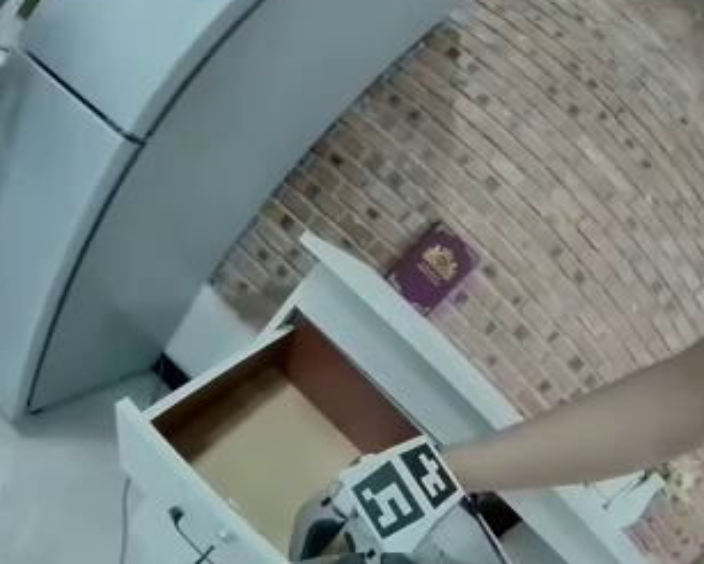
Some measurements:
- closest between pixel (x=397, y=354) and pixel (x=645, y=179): pixel (x=397, y=354)
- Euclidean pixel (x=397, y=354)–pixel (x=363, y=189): 68.7 cm
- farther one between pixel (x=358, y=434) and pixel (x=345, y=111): pixel (x=345, y=111)
